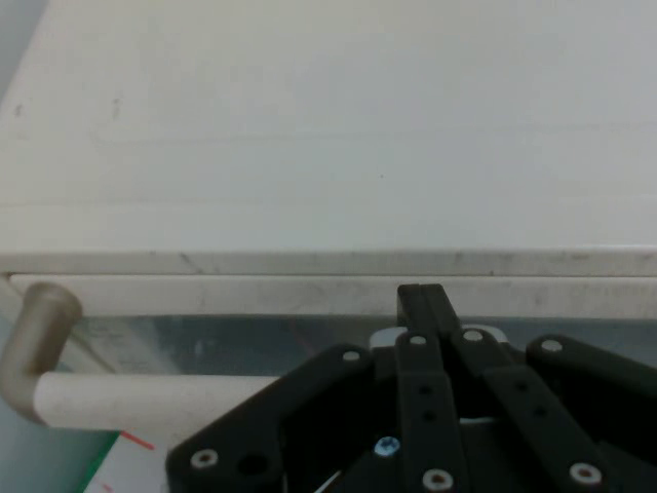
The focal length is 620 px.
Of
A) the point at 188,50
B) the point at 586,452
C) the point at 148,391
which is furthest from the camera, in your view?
the point at 188,50

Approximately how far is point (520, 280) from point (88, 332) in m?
0.21

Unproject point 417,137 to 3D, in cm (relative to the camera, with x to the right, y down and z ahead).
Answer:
(3.7, -4.6, 26.3)

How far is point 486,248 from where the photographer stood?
23.1 cm

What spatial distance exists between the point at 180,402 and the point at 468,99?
17.3 cm

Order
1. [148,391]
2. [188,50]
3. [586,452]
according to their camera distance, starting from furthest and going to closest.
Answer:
1. [188,50]
2. [148,391]
3. [586,452]

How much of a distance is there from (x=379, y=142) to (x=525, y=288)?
85mm

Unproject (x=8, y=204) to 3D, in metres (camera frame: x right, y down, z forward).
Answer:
(-0.135, -0.017, 0.264)

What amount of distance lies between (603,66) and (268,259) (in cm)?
17.0

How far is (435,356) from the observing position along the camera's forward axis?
0.14 meters

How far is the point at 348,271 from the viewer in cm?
24.6

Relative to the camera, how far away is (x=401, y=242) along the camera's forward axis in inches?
9.30

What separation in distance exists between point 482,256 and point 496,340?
0.09m

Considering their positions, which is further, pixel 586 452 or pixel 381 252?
pixel 381 252

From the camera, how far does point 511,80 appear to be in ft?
0.90

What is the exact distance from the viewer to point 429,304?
17.6 cm

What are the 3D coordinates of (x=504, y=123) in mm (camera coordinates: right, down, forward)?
(74, -51, 263)

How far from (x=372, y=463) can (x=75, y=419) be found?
0.16 meters

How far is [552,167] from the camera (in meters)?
0.25

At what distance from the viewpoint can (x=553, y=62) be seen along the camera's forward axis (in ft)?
0.91

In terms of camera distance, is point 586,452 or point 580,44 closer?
point 586,452

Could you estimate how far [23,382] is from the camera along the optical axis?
0.24 metres
